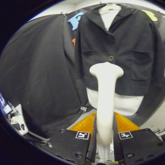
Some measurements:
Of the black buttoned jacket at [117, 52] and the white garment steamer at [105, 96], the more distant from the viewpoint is the black buttoned jacket.
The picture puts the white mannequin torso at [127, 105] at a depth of 31.8 cm.
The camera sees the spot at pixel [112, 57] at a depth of 28.3 cm.
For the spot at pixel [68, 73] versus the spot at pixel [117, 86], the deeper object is the spot at pixel [68, 73].
